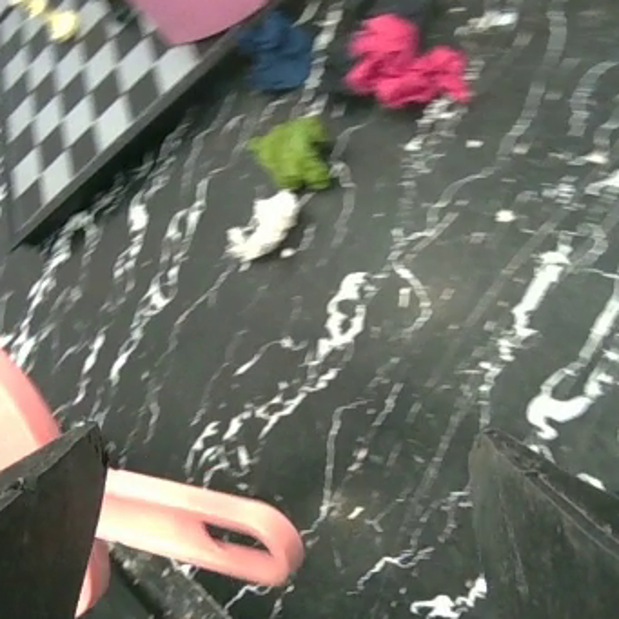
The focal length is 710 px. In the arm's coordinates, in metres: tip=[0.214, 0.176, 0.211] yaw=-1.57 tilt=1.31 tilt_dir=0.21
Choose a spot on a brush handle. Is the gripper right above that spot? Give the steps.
Brush handle: at (158, 516)
Going straight down, the gripper lands at: (570, 533)
Error right in the image: about -0.054 m
Error up in the image: about -0.009 m, ignoring height (the point only appears above the landing spot because of the viewpoint)
Image right, in the arm's axes = (cos(yaw), sin(yaw)) = (cos(-1.57), sin(-1.57)) = (0.001, -1.000)
Image up, in the arm's axes = (-sin(yaw), cos(yaw)) = (1.000, 0.001)
Move = error right * image right + error up * image up = -0.054 * (0.001, -1.000) + (-0.009) * (1.000, 0.001) = (-0.009, 0.054) m
New position = tip + move = (0.214, 0.176) + (-0.009, 0.054) = (0.205, 0.230) m
Length of the move = sqrt((-0.009)^2 + 0.054^2) = 0.055 m
Lined up (within 0.02 m)? 0.055 >= 0.02, so no
